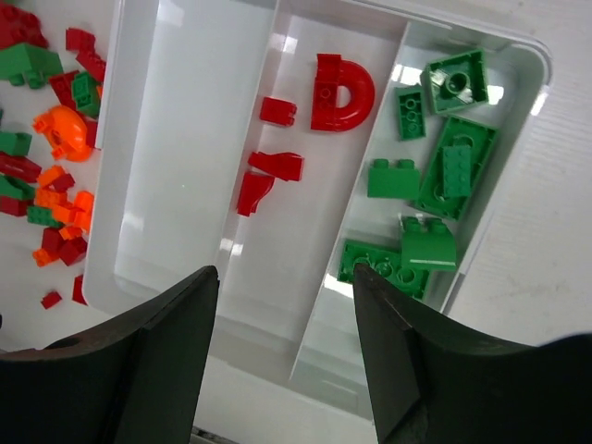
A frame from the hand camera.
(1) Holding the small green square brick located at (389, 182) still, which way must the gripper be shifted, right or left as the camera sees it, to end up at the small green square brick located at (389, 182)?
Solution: right
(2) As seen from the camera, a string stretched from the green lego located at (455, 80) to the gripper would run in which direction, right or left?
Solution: left
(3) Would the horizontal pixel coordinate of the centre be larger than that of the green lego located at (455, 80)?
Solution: no
